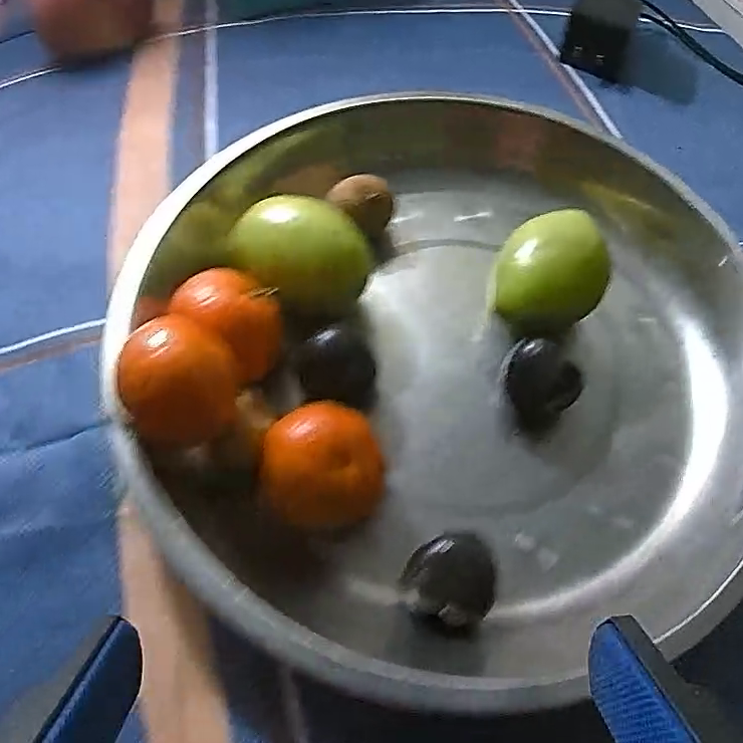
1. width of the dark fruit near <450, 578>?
27 mm
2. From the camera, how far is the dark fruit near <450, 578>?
167 mm
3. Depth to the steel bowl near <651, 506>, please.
191 mm
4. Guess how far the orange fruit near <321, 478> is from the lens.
167 mm
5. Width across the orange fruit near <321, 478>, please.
35 mm
